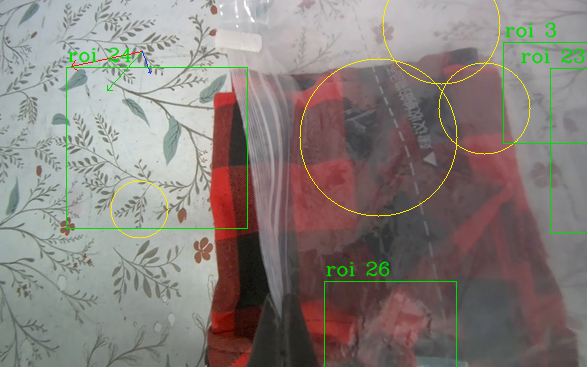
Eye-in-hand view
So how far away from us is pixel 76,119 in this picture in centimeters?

20.7

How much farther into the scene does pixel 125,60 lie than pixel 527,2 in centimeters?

3.4

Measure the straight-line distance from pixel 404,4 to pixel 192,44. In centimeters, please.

18.5

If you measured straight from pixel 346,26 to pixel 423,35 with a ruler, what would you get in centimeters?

5.9

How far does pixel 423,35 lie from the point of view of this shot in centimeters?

18.1

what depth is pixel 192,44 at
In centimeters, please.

20.6

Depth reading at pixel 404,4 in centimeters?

18.8

